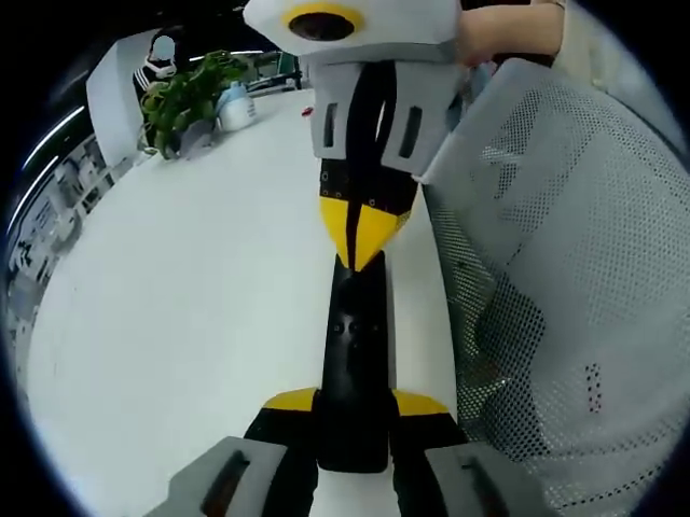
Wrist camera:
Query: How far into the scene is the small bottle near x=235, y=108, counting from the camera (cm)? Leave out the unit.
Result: 41.8
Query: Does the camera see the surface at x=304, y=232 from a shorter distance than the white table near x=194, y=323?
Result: no
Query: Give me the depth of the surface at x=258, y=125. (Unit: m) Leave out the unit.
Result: 0.490
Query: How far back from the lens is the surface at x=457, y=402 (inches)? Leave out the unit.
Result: 4.8
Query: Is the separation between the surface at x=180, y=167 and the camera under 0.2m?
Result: no
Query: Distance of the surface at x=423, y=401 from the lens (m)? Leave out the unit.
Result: 0.089
